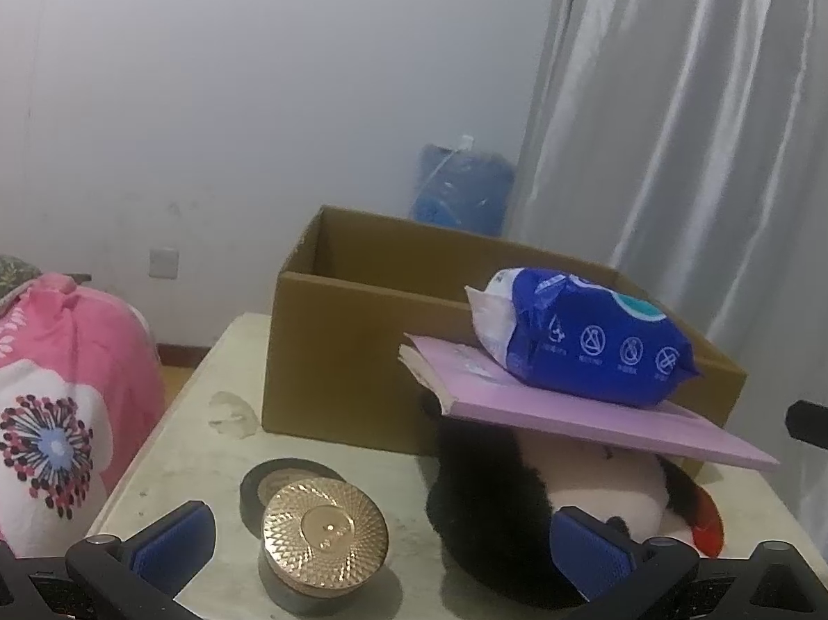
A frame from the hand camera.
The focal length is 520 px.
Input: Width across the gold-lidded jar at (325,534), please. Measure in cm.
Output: about 5.1 cm
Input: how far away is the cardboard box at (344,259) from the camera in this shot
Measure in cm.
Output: about 51.9 cm
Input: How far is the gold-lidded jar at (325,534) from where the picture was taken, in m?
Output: about 0.203 m
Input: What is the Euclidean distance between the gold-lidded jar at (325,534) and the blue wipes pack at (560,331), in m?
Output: about 0.139 m
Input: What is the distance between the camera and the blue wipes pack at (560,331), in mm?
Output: about 229 mm
